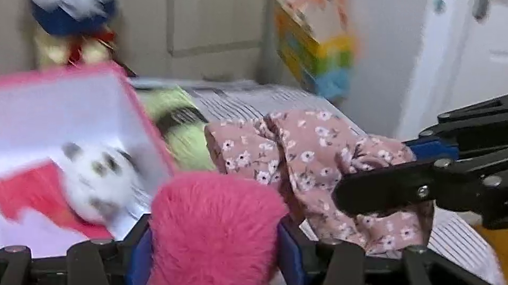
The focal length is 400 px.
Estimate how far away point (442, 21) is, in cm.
74.3
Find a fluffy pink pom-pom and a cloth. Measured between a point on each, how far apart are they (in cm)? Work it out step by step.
Fluffy pink pom-pom: at (215, 223), depth ≈ 13.6 cm
Cloth: at (301, 152), depth ≈ 17.0 cm
Difference across the image ≈ 4.4 cm
Depth difference = 17.0 − 13.6 = 3.4 cm
Total distance = √(difference across the image² + depth difference²) = √(4.4² + 3.4²) = 5.6 cm
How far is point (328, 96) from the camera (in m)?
1.017
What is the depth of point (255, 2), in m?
1.287
